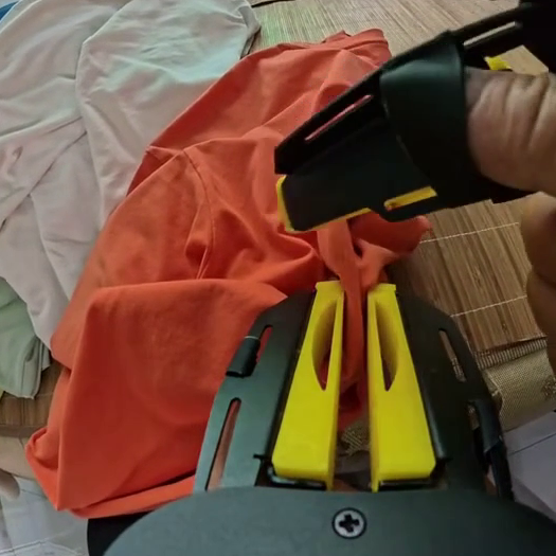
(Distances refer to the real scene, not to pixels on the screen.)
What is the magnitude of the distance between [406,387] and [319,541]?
4.7cm

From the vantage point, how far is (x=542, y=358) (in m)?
0.170

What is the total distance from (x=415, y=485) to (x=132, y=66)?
43.6 cm

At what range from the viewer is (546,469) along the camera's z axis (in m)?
0.504

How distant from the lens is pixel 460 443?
0.055 m

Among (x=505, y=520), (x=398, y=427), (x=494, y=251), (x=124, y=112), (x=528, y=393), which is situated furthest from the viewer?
(x=124, y=112)

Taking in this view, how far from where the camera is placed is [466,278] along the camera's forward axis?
21.2 centimetres

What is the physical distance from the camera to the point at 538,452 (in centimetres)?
53.4

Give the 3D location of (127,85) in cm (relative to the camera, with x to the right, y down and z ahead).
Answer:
(-18.2, -21.5, 28.6)

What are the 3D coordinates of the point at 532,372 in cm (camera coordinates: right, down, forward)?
(20.0, 7.6, 17.2)

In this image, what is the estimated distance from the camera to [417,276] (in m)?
0.226

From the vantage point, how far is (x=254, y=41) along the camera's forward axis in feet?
1.449

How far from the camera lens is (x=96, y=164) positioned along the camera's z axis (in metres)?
0.276

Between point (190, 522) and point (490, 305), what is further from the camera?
point (490, 305)

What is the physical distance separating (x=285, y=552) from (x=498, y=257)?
0.864ft

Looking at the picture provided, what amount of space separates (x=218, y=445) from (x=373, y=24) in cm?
60.0

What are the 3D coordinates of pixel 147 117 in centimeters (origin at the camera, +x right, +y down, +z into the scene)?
(-15.3, -17.7, 30.0)

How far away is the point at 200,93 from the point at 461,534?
15.94 inches

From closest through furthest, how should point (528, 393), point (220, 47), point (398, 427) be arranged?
point (398, 427) → point (528, 393) → point (220, 47)

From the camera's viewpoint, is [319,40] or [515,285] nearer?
[515,285]

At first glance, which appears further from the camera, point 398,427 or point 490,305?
point 490,305

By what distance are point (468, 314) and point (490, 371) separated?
5.0cm

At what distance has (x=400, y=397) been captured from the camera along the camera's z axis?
71 mm
